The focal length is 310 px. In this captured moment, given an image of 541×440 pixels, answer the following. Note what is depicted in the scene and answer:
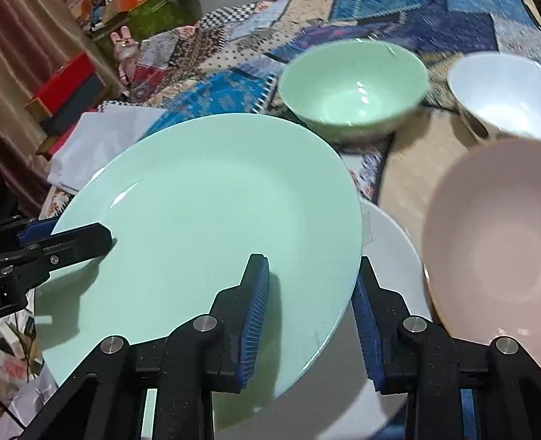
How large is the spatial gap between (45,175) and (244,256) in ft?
5.810

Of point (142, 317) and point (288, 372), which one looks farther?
point (142, 317)

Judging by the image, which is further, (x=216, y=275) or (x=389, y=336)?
(x=216, y=275)

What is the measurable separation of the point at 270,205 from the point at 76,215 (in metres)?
0.133

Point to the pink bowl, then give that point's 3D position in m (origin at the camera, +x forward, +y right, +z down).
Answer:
(531, 259), at (0.160, 0.180, 0.034)

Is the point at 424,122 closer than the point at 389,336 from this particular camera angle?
No

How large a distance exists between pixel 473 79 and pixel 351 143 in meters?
0.150

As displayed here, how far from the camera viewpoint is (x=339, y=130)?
0.806 ft

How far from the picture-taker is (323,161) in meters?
0.146

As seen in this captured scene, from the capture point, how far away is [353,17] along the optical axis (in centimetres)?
58.5

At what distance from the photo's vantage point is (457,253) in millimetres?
177

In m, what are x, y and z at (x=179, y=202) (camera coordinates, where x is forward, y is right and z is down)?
(0.173, -0.052, -0.009)

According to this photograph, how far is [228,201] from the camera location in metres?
0.163

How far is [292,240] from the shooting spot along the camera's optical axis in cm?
13.5

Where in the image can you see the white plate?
(385, 259)

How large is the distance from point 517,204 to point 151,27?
1720 millimetres

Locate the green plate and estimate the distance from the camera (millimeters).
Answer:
[209, 219], 162 millimeters

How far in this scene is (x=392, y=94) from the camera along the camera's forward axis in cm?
28.4

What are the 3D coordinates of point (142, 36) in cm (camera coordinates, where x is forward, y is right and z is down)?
(130.5, -69.2, -91.6)

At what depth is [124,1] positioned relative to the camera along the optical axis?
3.790 feet
